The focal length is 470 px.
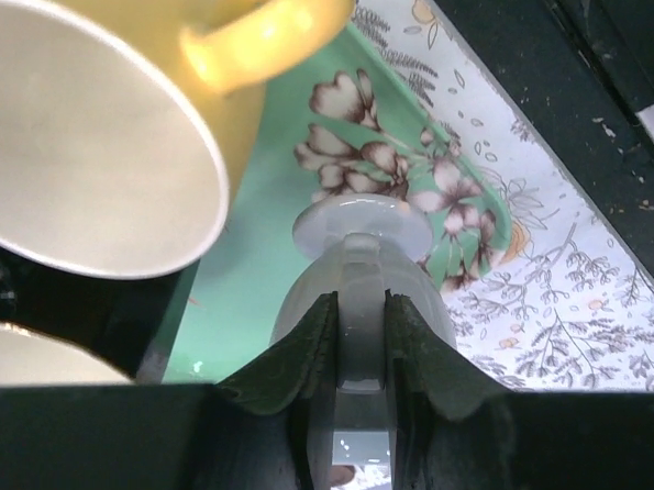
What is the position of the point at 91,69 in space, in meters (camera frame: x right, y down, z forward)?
(-0.081, -0.061, 0.173)

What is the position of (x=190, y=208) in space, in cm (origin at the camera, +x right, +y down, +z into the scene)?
(-4.2, -1.1, 15.1)

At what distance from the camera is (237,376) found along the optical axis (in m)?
0.084

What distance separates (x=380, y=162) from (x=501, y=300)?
0.450 ft

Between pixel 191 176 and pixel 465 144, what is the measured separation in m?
0.130

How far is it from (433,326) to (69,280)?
0.417 feet

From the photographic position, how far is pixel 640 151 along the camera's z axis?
235mm

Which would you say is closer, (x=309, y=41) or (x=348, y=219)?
(x=309, y=41)

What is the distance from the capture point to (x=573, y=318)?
1.013 feet

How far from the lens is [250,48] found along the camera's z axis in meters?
0.105

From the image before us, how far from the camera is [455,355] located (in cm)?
9.0

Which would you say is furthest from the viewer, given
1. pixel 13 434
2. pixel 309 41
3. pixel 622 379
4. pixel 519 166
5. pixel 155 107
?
pixel 622 379

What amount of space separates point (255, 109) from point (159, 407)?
119 millimetres

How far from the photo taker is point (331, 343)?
9.8 centimetres

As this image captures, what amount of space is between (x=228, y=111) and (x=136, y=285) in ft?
0.330

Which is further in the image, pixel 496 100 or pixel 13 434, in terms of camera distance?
pixel 496 100

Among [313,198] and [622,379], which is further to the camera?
[622,379]

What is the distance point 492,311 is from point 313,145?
0.562 ft

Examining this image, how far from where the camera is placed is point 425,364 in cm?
8.6

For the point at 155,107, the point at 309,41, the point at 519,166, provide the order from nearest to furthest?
the point at 309,41, the point at 155,107, the point at 519,166

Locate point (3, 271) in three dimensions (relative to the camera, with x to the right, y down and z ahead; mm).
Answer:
(-100, 8, 156)

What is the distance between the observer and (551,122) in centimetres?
22.9

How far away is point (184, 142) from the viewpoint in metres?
0.176
